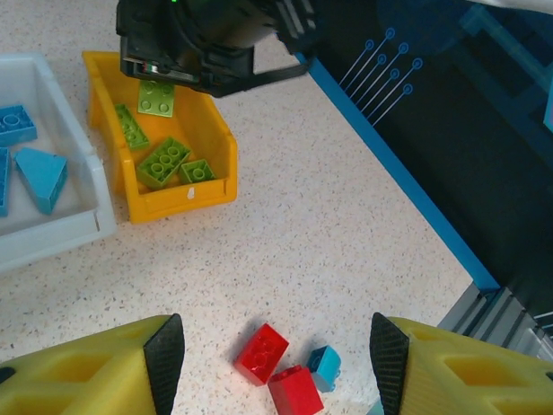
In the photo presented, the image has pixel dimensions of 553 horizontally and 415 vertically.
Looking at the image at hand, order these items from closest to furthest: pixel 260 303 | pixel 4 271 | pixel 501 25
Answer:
1. pixel 4 271
2. pixel 260 303
3. pixel 501 25

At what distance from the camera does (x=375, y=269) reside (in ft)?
1.578

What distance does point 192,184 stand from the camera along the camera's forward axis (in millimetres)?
366

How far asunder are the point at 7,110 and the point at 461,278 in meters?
0.633

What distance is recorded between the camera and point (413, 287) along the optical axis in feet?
1.619

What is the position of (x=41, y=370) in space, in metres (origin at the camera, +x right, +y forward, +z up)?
(-0.042, 0.062, -0.029)

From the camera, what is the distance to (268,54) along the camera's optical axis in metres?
0.638

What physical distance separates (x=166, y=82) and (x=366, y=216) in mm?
363

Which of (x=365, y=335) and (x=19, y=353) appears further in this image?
(x=365, y=335)

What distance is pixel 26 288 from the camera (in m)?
0.293

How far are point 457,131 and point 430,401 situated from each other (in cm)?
59.9

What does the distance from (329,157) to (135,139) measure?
0.295m

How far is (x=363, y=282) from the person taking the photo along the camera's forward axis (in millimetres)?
459

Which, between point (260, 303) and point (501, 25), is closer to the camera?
point (260, 303)

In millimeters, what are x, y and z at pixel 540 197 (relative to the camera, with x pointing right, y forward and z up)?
(392, 516, 15)

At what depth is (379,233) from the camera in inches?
20.47

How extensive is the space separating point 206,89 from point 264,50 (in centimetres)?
41.8

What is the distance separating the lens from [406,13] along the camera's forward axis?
57.2cm

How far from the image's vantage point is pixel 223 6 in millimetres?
176

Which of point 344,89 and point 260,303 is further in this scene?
point 344,89

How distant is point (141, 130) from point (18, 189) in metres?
0.139

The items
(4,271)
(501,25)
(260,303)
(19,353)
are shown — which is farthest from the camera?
(501,25)

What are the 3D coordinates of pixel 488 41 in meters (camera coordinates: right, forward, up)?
(0.307, 0.503, 0.240)
